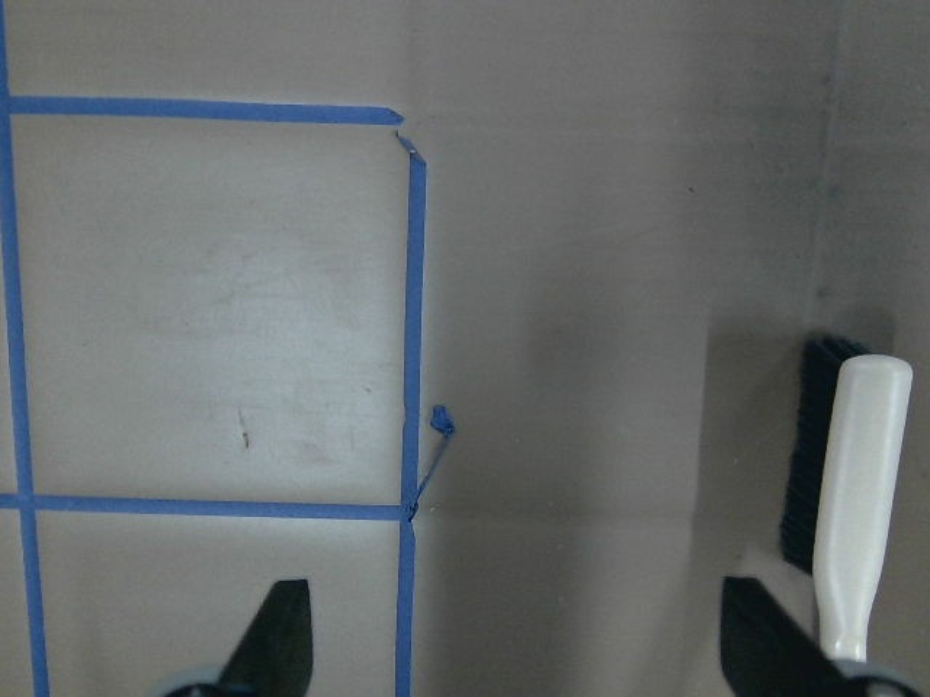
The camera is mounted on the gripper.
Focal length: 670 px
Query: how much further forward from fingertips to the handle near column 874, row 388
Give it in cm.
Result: 20.1 centimetres.
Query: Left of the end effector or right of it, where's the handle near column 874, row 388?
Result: Right.
